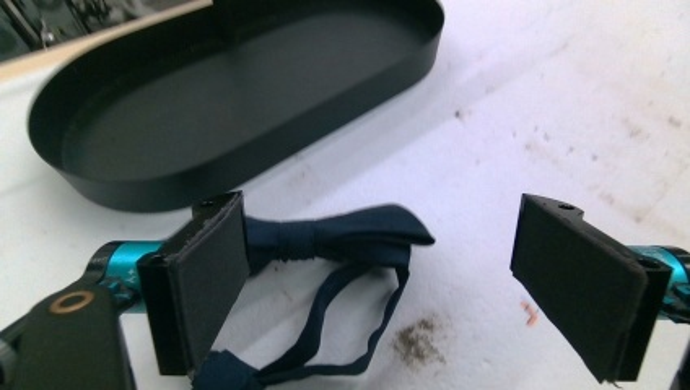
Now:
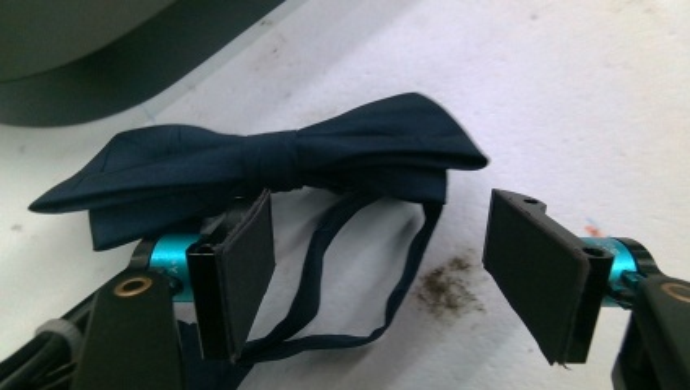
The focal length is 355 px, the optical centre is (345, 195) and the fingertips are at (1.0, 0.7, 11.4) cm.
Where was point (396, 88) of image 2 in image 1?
[383, 201]
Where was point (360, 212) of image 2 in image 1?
[354, 282]
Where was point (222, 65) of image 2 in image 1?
[266, 181]
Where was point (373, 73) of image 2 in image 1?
[368, 192]
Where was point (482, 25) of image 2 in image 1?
[443, 165]
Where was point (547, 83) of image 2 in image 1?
[488, 203]
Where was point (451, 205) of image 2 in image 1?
[419, 280]
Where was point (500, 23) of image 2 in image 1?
[455, 164]
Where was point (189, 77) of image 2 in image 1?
[243, 187]
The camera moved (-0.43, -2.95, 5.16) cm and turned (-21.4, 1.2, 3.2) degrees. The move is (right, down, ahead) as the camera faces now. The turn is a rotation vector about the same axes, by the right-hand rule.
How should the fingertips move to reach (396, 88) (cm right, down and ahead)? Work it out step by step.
Same point in image 1: (383, 201)
Lens distortion: small
Without the rotation = (383, 201) rotated by (21.4, -1.2, -3.2) degrees = (374, 61)
Shift in y = 61 - 88 = -27 px
Pixels from centre = 61 - 195 = -134 px
Depth = (focal length × move down - pixels from centre × move ahead) / shift = (355 × (-2.95) - (-134) × 5.16) / (-27) = (-1047.25 - (-691.44)) / (-27) = -355.81 / (-27) = 13.2 cm
Right of the camera = (x - centre x) × depth / focal length = (396 - 345) × 13.2 / 355 = 1.9 cm
Down from the camera = (y - centre y) × depth / focal length = (88 - 195) × 13.2 / 355 = -4.0 cm
From the fingertips = (right, down, depth) - fingertips = (1.9, -4.0, 13.2) - (1.0, 0.7, 11.4) = (0.9, -4.7, 1.8) cm
Would closing now pinch that exact spot? no
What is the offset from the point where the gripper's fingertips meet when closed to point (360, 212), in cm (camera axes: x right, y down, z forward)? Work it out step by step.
Same point in image 1: (354, 282)
Lens distortion: small
Without the rotation = (354, 282) rotated by (21.4, -1.2, -3.2) degrees = (347, 147)
Shift in y = 147 - 212 = -65 px
Pixels from centre = 147 - 195 = -48 px
Depth = (focal length × move down - pixels from centre × move ahead) / shift = (355 × (-2.95) - (-48) × 5.16) / (-65) = (-1047.25 - (-247.68)) / (-65) = -799.57 / (-65) = 12.3 cm
Right of the camera = (x - centre x) × depth / focal length = (360 - 345) × 12.3 / 355 = 0.5 cm
Down from the camera = (y - centre y) × depth / focal length = (212 - 195) × 12.3 / 355 = 0.6 cm
From the fingertips = (right, down, depth) - fingertips = (0.5, 0.6, 12.3) - (1.0, 0.7, 11.4) = (-0.5, -0.1, 0.9) cm
Would closing now pinch that exact spot? maybe
